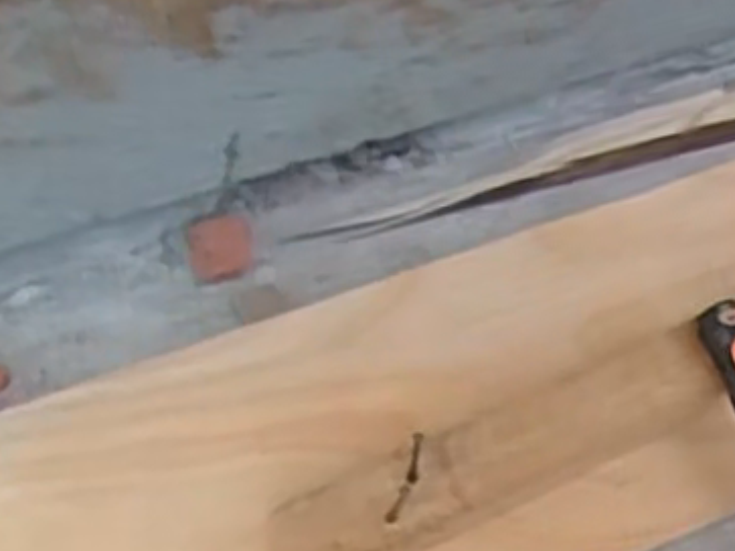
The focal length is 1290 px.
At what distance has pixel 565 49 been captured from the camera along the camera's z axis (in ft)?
3.192

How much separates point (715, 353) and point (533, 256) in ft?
0.515

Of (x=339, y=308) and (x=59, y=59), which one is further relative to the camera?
(x=339, y=308)

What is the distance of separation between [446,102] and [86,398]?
33.6 centimetres

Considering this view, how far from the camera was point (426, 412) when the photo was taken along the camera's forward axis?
88.7cm

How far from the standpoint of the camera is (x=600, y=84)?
1.038 m

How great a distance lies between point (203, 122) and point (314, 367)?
0.602 ft

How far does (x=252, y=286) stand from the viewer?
3.210ft

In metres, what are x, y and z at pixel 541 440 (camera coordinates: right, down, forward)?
(0.114, 0.107, 0.839)

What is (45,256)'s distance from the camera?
94.7 centimetres

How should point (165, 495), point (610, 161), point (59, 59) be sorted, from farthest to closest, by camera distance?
point (610, 161), point (165, 495), point (59, 59)

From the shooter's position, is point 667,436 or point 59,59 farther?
point 667,436

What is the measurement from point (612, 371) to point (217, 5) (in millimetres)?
359

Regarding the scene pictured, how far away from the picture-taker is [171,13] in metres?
0.775

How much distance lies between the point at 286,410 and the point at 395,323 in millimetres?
100

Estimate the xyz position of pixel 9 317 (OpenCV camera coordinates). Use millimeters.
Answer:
(-257, 29, 941)

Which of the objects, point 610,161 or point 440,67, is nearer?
point 440,67

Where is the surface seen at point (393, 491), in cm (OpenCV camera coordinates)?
(1.7, 13.3, 80.4)

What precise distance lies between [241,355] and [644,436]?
0.921 feet

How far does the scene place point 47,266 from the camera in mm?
949

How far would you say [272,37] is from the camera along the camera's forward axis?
82.6 cm

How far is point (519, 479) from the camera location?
82.9 centimetres

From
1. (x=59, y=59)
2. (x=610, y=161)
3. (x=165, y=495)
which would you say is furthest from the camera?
(x=610, y=161)
